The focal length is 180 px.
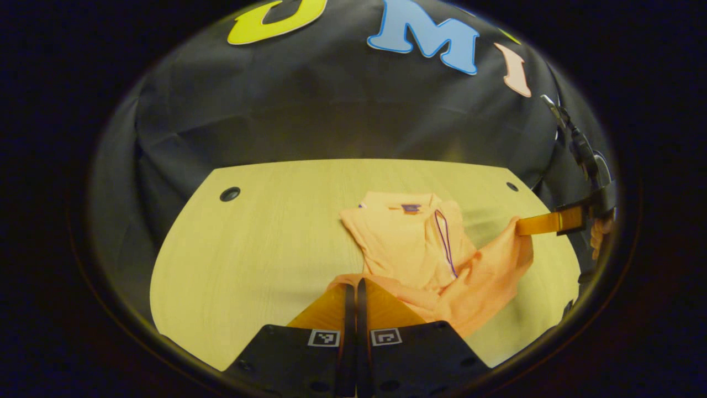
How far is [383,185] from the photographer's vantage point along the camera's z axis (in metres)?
0.42

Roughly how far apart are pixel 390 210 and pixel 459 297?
0.682 ft

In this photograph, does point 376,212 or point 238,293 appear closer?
point 238,293

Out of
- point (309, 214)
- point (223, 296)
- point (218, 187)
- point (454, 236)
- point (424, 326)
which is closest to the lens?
point (424, 326)

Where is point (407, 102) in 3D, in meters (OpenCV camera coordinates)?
(0.145, -0.308, 0.384)

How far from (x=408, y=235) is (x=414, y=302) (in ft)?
0.40

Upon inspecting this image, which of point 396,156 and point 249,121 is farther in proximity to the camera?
point 396,156

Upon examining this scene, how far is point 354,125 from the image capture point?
1.419 ft

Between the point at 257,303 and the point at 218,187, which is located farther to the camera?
the point at 218,187

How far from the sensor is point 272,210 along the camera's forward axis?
0.33 metres

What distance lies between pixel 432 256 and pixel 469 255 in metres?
0.08

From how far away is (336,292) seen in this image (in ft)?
0.39

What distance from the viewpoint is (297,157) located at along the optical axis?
484 millimetres

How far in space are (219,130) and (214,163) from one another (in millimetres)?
137

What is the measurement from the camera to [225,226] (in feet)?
0.92

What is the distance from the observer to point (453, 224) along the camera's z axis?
0.28 m

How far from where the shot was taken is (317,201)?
1.169 ft

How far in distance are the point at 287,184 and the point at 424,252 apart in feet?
1.11

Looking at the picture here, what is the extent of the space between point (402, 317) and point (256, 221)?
0.31 meters

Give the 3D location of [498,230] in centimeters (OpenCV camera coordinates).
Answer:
(33.1, 6.9, 29.9)

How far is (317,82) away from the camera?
0.33m

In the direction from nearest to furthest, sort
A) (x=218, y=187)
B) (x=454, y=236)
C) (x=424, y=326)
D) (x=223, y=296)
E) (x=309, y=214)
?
(x=424, y=326) → (x=223, y=296) → (x=454, y=236) → (x=309, y=214) → (x=218, y=187)

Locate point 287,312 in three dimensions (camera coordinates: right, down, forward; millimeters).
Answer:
(-84, 157, 175)
